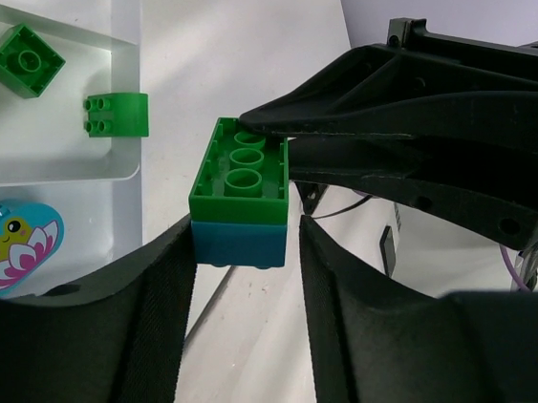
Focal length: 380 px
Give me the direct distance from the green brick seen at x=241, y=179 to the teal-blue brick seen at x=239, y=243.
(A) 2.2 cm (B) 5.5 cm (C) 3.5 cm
(A)
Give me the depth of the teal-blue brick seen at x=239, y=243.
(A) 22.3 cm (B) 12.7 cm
(B)
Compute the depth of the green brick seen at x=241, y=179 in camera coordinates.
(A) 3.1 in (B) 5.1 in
(B)
